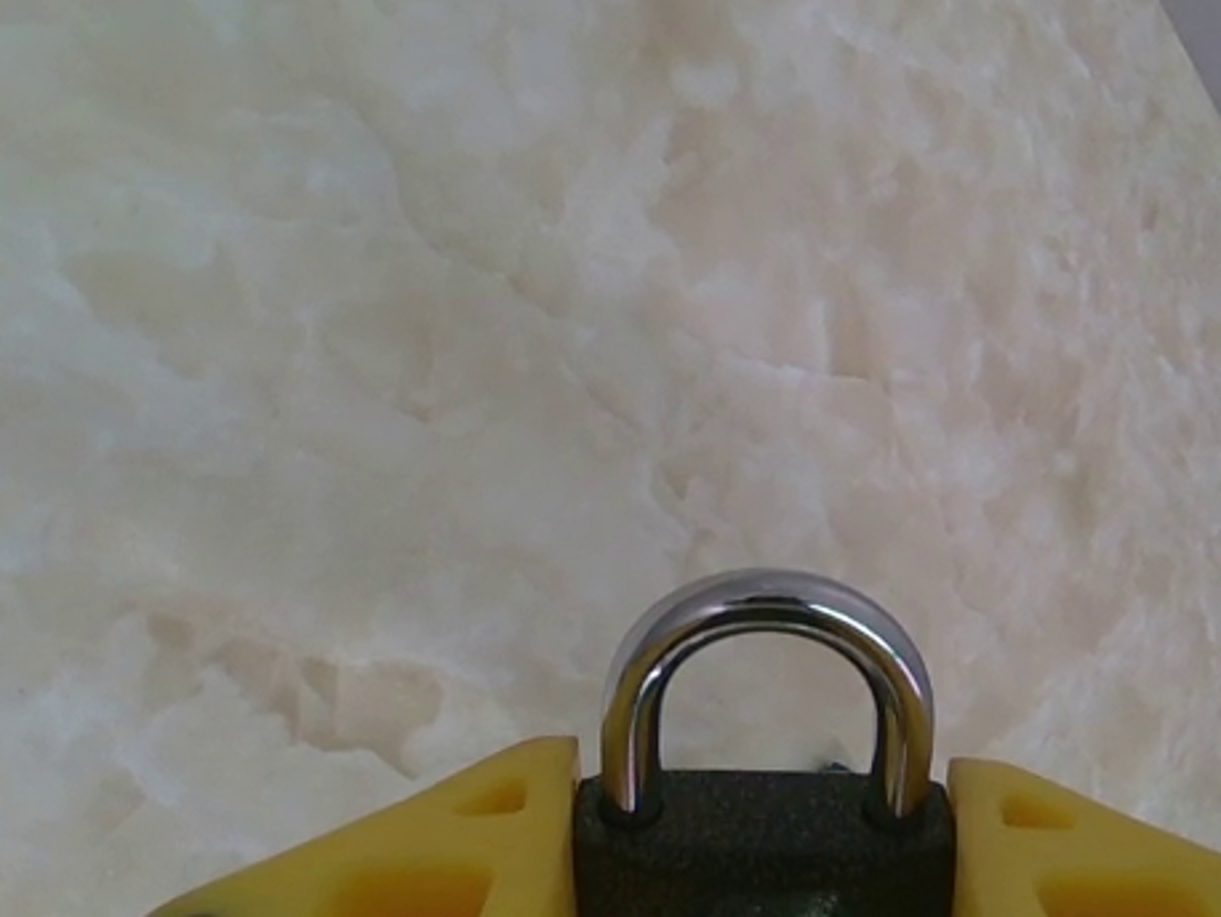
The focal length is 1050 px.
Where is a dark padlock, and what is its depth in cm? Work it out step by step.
Position in the image: (766, 913)
Endpoints: (574, 818), (953, 818)
Span in the image = 953 − 574 = 379 px
Physical span ≈ 3.0 cm
Depth = focal length × physical span / span in the image = 1050 × 3.0 / 379 = 8.3 cm
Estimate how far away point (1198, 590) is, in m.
0.553
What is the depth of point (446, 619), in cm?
28.0
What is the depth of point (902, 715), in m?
0.086
